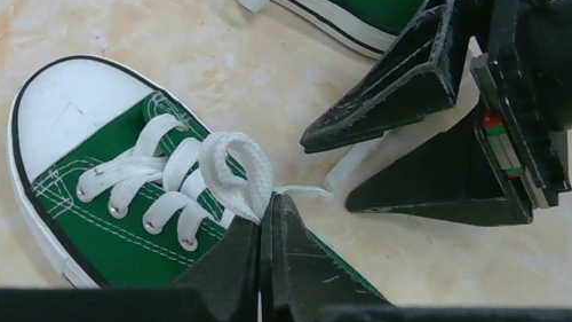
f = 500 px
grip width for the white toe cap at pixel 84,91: 2.3 in
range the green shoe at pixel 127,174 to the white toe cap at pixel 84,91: 2.3 in
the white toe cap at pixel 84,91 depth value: 9.1 in
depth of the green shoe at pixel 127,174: 7.8 in
